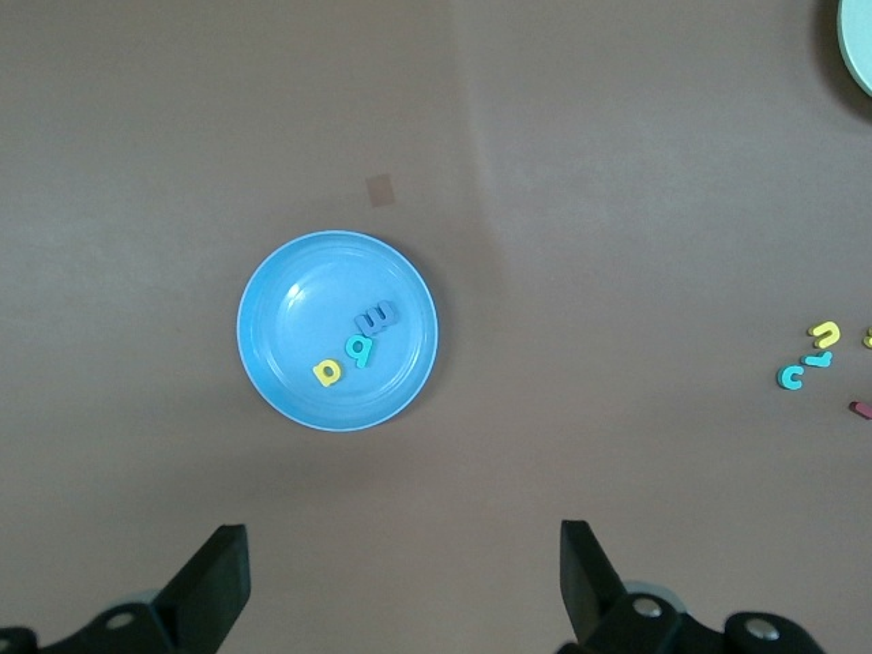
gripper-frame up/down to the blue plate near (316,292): 71 millimeters up
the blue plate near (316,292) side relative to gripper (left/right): left
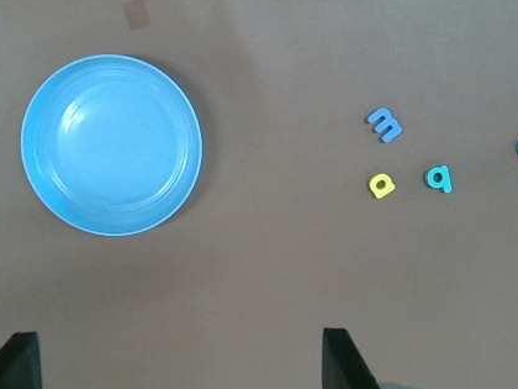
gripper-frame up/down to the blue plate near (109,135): 55 millimeters up
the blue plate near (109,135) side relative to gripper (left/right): left
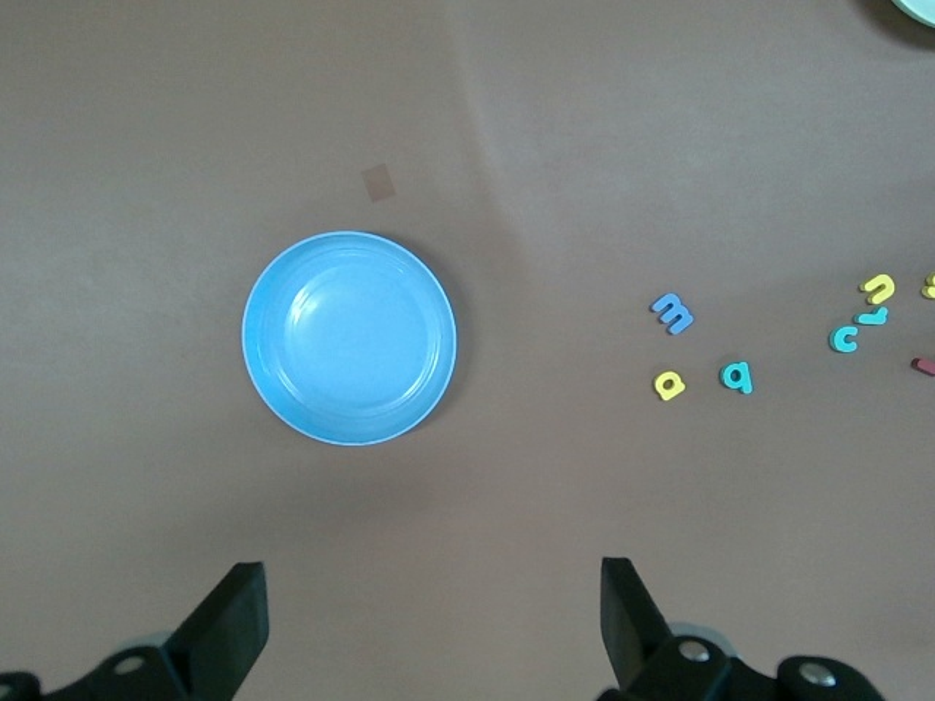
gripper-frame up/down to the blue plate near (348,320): 64 millimeters up
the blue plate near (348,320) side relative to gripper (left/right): left
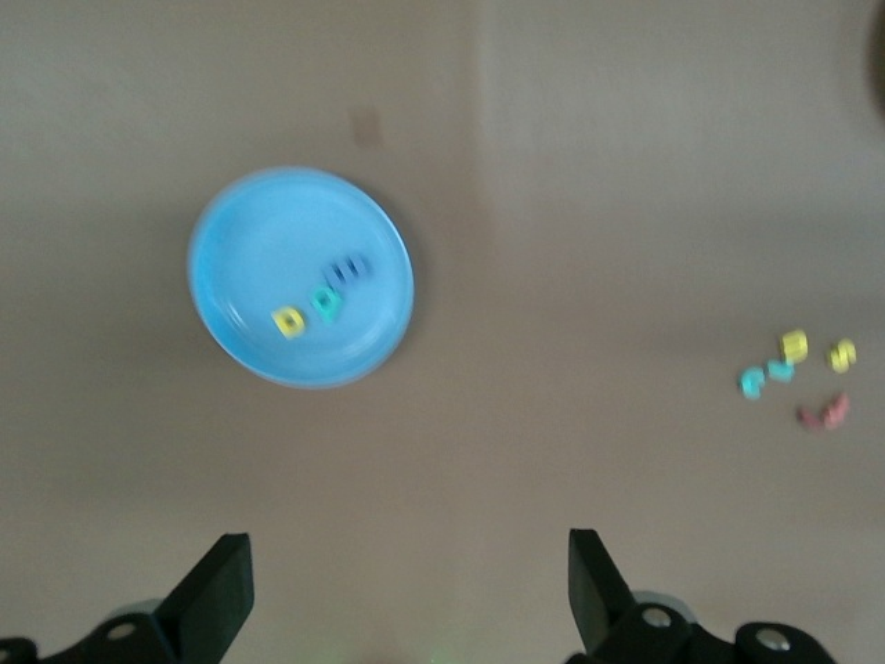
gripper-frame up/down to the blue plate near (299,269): 97 millimeters up
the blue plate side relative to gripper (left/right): left
